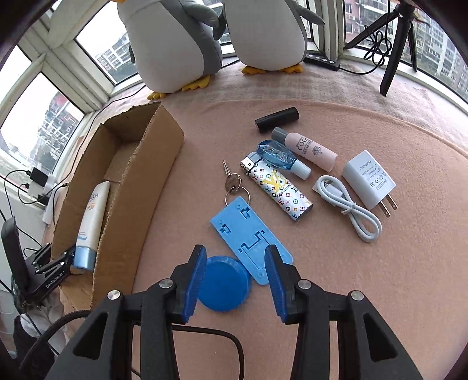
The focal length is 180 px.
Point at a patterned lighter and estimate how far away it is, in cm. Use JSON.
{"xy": [293, 202], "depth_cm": 15.0}
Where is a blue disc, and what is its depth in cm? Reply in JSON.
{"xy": [225, 288], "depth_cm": 13.8}
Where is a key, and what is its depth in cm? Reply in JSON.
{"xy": [233, 181], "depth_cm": 18.3}
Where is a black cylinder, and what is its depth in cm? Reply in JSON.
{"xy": [267, 123], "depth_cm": 18.7}
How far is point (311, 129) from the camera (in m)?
0.182
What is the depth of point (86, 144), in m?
0.365
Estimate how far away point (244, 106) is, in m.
0.223
